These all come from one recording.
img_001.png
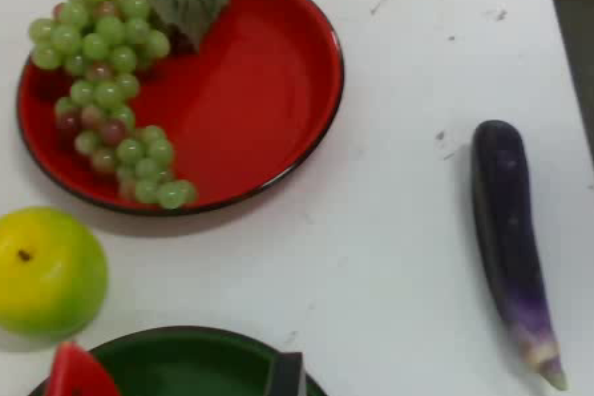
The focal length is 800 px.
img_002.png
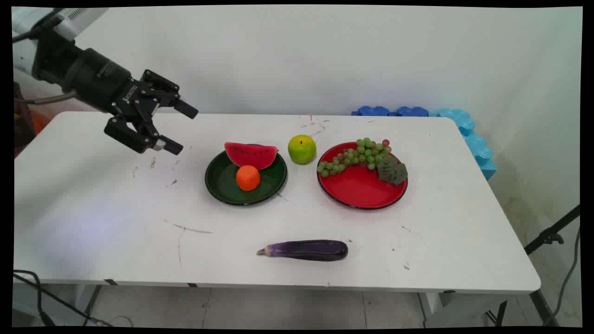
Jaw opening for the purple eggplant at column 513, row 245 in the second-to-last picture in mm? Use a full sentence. From the image, the width of the purple eggplant at column 513, row 245 in the second-to-last picture is estimated at 35 mm.
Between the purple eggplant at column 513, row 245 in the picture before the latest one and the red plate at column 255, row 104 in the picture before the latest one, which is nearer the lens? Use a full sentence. Looking at the red plate at column 255, row 104 in the picture before the latest one and the purple eggplant at column 513, row 245 in the picture before the latest one, what sits nearer the lens is the purple eggplant.
